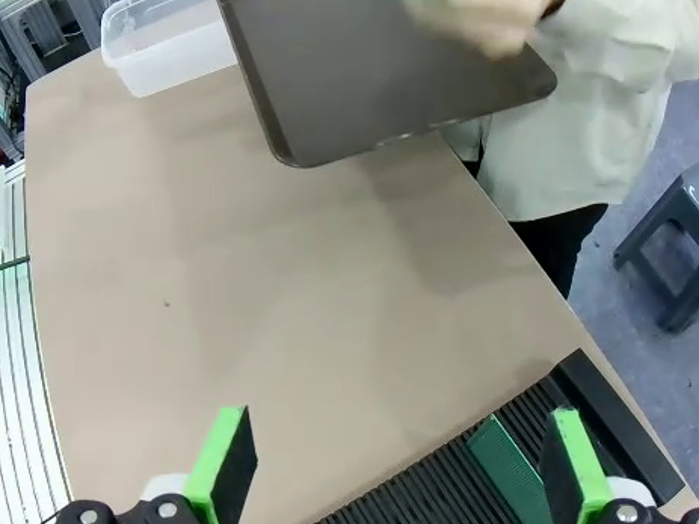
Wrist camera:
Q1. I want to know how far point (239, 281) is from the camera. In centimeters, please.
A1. 62.9 cm

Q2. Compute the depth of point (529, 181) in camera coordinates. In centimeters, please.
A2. 68.3 cm

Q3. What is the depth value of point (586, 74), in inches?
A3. 20.7 in

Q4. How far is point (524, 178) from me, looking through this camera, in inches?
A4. 26.9 in

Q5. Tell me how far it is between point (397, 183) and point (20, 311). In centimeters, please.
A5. 66.3 cm

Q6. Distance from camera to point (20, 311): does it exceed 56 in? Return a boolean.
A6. false

